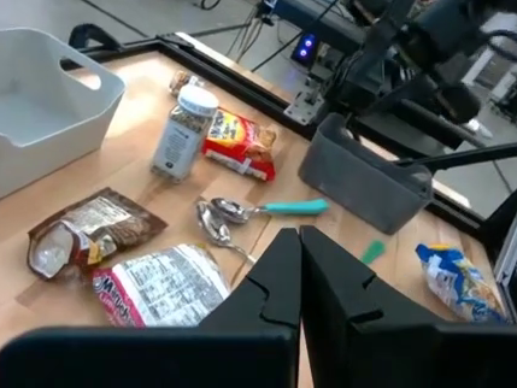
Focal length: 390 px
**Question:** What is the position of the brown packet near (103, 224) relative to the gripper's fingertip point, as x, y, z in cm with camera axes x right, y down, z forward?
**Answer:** [-15.2, 2.6, 24.3]

